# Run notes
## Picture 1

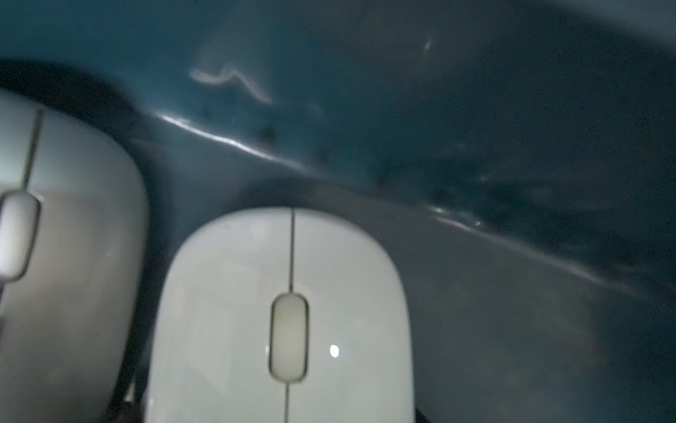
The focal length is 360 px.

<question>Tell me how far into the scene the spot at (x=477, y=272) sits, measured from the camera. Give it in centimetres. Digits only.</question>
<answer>10.6</answer>
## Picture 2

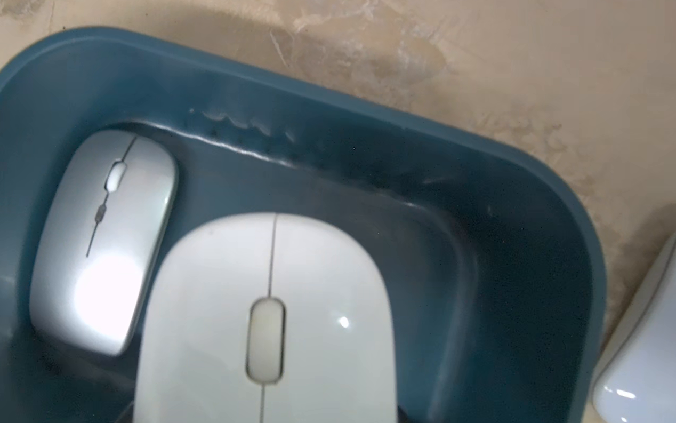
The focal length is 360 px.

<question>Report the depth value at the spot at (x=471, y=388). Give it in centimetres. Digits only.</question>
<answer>19.3</answer>
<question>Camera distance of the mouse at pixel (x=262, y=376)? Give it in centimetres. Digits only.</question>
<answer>7.2</answer>
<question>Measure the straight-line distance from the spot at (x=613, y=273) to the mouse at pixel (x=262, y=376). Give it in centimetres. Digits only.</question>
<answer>22.7</answer>
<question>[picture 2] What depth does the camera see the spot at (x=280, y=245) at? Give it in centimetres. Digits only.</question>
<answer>8.3</answer>
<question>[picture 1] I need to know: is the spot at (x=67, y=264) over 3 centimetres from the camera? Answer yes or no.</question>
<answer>yes</answer>
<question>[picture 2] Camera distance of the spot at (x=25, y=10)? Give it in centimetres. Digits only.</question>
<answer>18.4</answer>
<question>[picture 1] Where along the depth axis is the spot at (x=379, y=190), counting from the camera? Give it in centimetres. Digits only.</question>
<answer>9.8</answer>
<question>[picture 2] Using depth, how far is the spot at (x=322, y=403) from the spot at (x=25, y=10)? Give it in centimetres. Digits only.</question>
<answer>25.8</answer>
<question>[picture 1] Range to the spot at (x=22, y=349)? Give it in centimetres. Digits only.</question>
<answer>6.1</answer>
